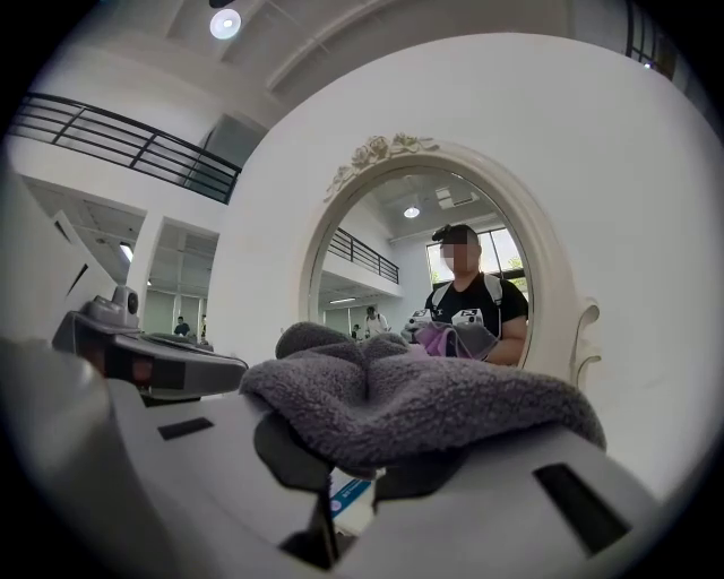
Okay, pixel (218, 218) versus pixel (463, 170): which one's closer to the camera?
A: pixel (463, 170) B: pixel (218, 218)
A: pixel (463, 170)

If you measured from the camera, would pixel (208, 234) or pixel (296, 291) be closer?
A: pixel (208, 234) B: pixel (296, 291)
B: pixel (296, 291)

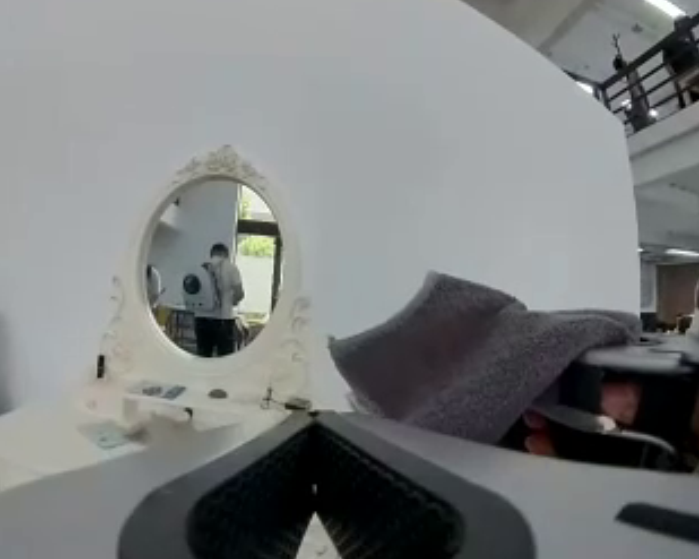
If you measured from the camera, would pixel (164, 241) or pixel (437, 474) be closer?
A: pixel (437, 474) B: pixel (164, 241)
A: pixel (437, 474)

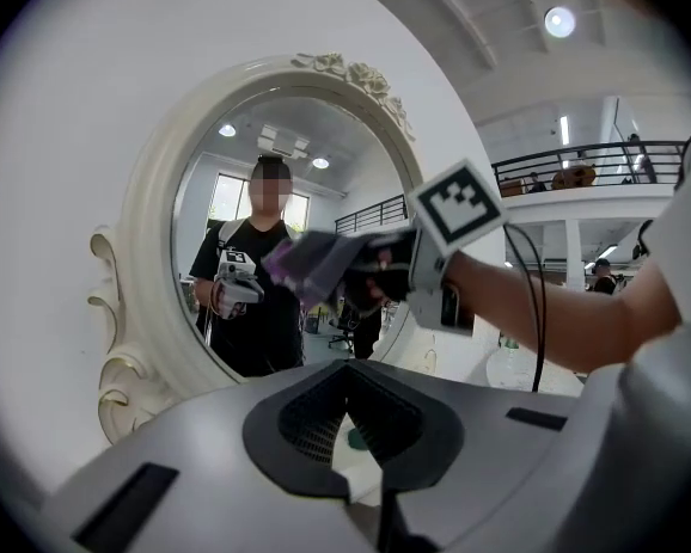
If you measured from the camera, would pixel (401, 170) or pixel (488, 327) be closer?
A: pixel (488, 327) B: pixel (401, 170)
B: pixel (401, 170)

